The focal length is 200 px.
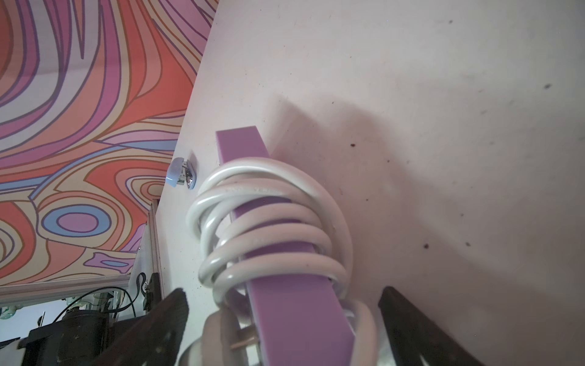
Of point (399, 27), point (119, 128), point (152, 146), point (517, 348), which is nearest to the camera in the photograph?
point (517, 348)

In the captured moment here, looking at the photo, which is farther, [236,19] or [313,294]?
[236,19]

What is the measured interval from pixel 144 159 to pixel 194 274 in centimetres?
34.8

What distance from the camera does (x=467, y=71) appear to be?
0.292 feet

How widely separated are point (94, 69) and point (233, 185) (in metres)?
0.477

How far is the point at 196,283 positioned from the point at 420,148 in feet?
0.958

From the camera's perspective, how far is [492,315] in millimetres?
76

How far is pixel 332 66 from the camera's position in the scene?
146 mm

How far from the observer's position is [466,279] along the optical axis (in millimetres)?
82

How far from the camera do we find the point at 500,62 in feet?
0.269

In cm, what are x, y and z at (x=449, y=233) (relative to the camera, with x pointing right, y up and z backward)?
(7.2, -2.0, -8.8)

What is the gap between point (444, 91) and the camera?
0.094m

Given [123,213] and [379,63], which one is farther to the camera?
[123,213]

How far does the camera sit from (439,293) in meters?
0.088

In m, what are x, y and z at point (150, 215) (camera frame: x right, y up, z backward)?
(-0.350, -0.081, -0.545)

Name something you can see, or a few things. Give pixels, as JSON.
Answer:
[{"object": "white plug", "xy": [221, 332]}, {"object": "strip", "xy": [241, 147]}, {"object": "cord", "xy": [272, 218]}]

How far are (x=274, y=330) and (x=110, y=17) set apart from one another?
522 millimetres

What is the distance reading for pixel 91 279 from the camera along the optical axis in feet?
1.929
